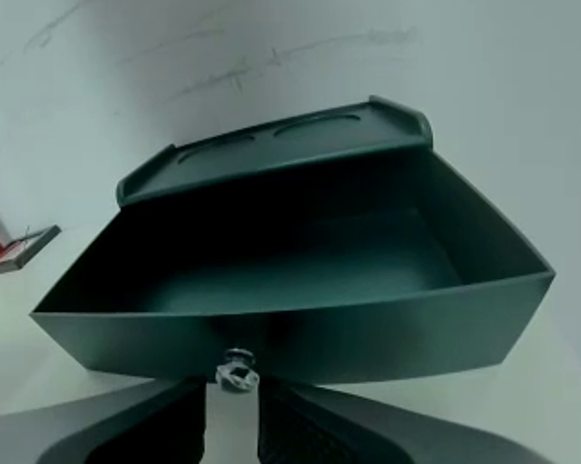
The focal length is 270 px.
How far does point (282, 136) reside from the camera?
0.25 m

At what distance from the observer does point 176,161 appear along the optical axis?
0.26 metres

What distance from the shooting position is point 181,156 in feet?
0.90

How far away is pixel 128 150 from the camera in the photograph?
31.3 centimetres

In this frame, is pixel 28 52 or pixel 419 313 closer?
pixel 419 313

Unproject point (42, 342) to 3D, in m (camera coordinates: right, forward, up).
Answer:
(-0.213, 0.169, -0.097)

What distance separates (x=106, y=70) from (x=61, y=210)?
9.79 inches

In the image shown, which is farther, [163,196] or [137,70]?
[137,70]

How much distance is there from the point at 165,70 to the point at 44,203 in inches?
12.36

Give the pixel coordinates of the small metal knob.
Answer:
[234,375]

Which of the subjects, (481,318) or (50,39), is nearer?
(481,318)

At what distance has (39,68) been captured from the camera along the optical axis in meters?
0.24

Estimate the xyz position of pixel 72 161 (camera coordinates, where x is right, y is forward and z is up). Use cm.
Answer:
(-31.0, 31.5, 10.9)

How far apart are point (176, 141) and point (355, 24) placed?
23.8cm

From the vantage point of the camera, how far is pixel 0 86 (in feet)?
0.80

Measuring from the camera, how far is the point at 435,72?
0.27 m

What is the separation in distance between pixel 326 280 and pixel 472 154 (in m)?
0.26

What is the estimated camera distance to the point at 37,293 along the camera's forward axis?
0.23 meters
